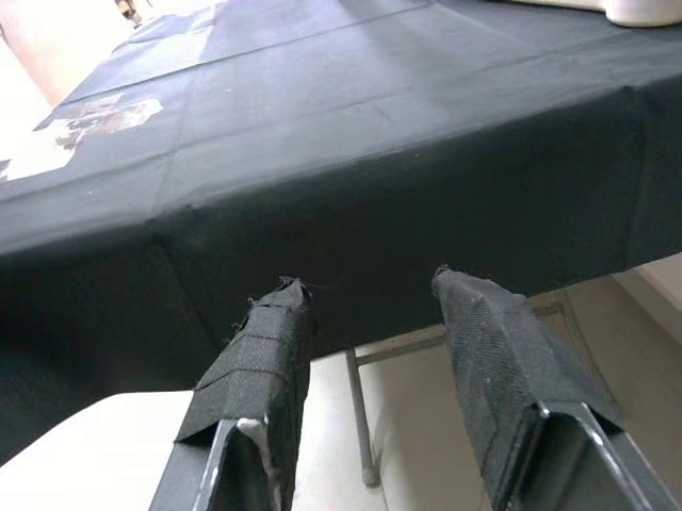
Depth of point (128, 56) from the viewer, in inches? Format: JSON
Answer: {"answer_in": 21.4}
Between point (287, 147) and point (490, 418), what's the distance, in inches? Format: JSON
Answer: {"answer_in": 7.9}
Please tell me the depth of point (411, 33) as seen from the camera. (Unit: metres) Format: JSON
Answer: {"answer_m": 0.371}
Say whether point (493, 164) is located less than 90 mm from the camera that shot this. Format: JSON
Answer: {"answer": false}
